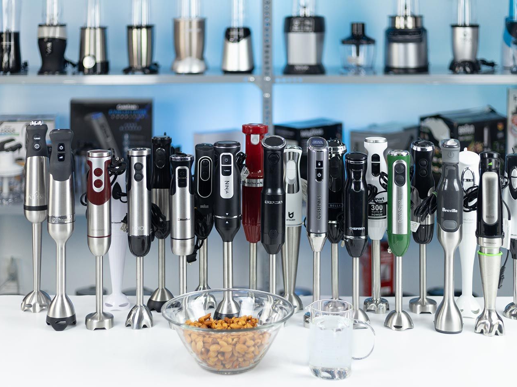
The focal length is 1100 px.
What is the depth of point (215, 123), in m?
3.67
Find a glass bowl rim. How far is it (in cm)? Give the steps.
Pixel: (228, 330)
Edge pixels: (160, 311), (294, 309)
Apparent span = √((294 − 160)² + (311 − 309)²) = 134 px
Real span ≈ 23.2 cm
Distance = focal length × real span / apparent span = 1100 × 23.2 / 134 = 190.4 cm
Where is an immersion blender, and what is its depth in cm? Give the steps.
Pixel: (61, 222)
Edge pixels: (59, 331), (61, 129)
Apparent span = √((61 − 59)² + (331 − 129)²) = 202 px
Real span ≈ 38.4 cm
Distance = focal length × real span / apparent span = 1100 × 38.4 / 202 = 209.1 cm
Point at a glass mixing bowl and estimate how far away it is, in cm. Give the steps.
Pixel: (227, 340)
Edge pixels: (171, 328), (283, 324)
Apparent span = √((283 − 171)² + (328 − 324)²) = 112 px
Real span ≈ 19.5 cm
Distance = focal length × real span / apparent span = 1100 × 19.5 / 112 = 191.5 cm
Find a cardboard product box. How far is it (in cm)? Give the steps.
Pixel: (465, 132)
Edge pixels: (419, 135), (505, 129)
Apparent span = √((505 − 419)² + (135 − 129)²) = 86 px
Real span ≈ 26.7 cm
Distance = focal length × real span / apparent span = 1100 × 26.7 / 86 = 341.5 cm
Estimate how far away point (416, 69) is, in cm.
331.4
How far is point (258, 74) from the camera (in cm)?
329.4
